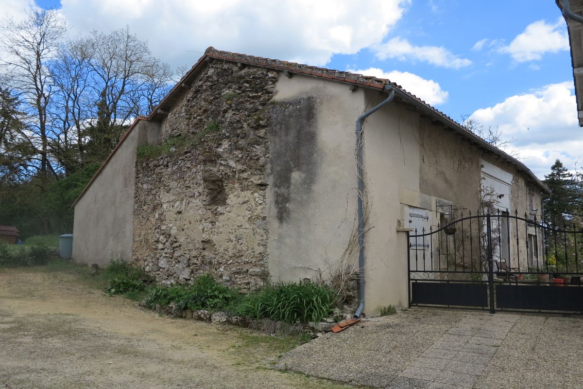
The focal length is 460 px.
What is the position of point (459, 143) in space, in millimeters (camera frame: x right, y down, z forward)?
(4018, -1215, 11016)

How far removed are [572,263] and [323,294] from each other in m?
9.18

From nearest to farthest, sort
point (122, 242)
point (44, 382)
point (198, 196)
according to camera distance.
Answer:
1. point (44, 382)
2. point (198, 196)
3. point (122, 242)

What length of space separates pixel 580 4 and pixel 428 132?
156 inches

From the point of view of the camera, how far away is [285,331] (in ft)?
23.2

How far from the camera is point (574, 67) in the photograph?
23.0 ft

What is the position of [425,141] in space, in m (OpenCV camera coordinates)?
(2.76, -1.10, 9.48)

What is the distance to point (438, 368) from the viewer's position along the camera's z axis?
16.6 feet

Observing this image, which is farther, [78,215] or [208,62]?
[78,215]

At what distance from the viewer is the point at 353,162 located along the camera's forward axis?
25.5 feet

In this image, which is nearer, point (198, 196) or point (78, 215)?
point (198, 196)

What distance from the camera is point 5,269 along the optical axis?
44.9ft

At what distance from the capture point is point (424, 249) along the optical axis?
888cm

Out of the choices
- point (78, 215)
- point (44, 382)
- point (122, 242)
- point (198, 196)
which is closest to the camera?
point (44, 382)

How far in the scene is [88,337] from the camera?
682cm

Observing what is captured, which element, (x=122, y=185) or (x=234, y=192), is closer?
(x=234, y=192)

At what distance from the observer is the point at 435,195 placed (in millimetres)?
9852

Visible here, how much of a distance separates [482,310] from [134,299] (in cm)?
723

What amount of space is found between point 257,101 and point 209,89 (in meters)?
1.63

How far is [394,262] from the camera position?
809cm

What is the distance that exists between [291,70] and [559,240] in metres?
12.1

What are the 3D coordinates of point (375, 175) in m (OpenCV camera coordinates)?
(1.43, -0.33, 7.87)

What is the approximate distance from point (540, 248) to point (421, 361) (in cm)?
1527
